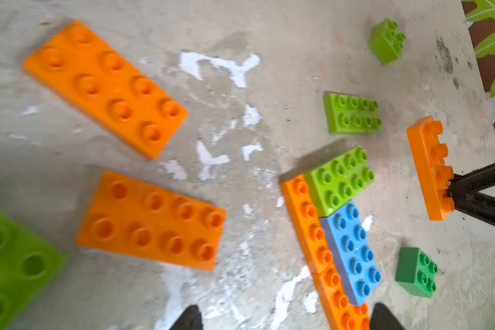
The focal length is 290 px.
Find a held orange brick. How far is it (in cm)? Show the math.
Location: (431, 167)
Opposite edges: (422, 118), (445, 219)
Apparent size = sqrt((445 - 422)**2 + (219 - 118)**2) = 104 px
Physical size ~ 6.7 cm
Depth = focal length * physical size / apparent size = 290 * 6.7 / 104 = 18.7 cm
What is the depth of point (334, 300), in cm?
20.3
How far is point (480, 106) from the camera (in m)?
0.520
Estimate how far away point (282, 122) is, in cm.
21.7
